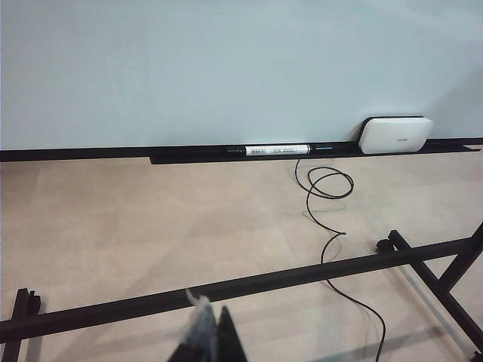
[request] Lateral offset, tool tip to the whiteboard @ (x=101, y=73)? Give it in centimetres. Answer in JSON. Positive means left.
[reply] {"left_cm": 16.6}
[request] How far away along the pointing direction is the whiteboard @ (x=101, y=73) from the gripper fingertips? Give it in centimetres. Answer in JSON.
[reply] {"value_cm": 34.8}
